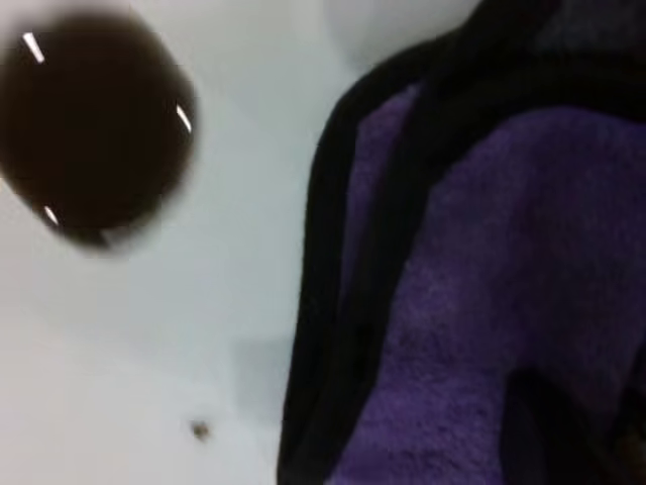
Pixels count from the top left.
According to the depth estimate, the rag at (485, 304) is 13 cm from the camera.
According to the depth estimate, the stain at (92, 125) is 13 cm from the camera.
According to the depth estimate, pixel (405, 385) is 13 cm from the camera.
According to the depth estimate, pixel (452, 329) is 13 cm from the camera.
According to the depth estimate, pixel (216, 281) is 14 cm from the camera.
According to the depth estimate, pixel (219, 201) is 14 cm from the camera.
